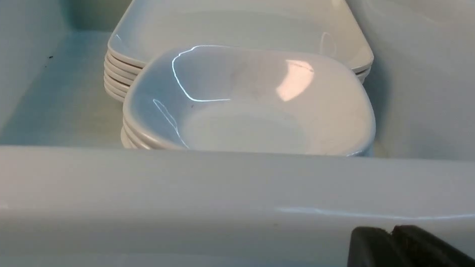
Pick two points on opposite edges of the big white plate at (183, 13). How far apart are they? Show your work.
Real size ≈ 23.3 cm
Edge pixels: (119, 22), (359, 27)
Apparent size = √((359 − 119)² + (27 − 22)²) = 240 px
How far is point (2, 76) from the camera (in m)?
0.420
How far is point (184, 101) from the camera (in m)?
0.264
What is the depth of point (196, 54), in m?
0.284
